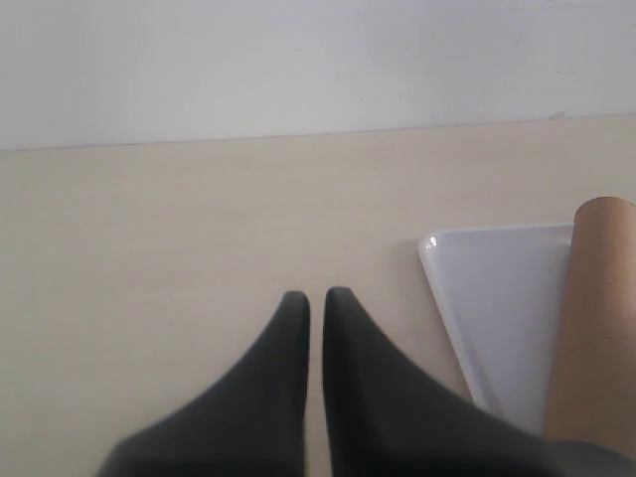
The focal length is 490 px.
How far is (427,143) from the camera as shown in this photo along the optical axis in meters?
0.630

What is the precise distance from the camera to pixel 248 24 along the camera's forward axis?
0.587m

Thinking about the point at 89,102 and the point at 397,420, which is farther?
the point at 89,102

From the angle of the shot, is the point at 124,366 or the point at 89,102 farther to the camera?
the point at 89,102

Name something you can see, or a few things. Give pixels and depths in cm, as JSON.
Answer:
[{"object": "tray", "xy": [502, 297], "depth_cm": 38.2}]

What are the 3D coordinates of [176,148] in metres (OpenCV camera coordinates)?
(-0.185, -0.090, 0.650)

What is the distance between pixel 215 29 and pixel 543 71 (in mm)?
420

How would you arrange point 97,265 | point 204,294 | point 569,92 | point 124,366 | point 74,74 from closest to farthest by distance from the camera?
point 124,366
point 204,294
point 97,265
point 74,74
point 569,92

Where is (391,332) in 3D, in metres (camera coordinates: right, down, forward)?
(0.055, 0.085, 0.358)

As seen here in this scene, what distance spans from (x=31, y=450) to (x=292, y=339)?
286 mm

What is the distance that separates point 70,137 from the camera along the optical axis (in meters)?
0.652

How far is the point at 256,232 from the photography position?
47.7 centimetres

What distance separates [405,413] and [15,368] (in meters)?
0.367

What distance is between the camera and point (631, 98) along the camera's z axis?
66.8cm

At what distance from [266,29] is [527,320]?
0.435 metres

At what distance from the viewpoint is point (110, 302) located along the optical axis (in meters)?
0.400

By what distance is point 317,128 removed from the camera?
0.666m

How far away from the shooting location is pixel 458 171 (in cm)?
56.2
